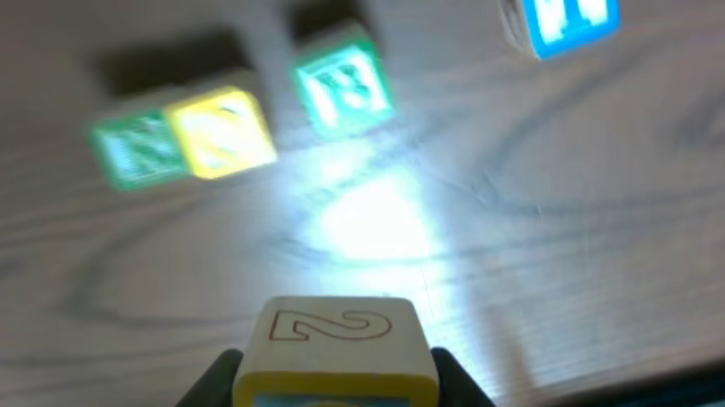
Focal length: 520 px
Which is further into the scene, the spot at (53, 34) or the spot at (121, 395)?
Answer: The more distant is the spot at (121, 395).
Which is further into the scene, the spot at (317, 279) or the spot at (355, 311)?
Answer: The more distant is the spot at (317, 279).
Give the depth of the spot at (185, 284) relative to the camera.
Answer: That's 25.1 centimeters.
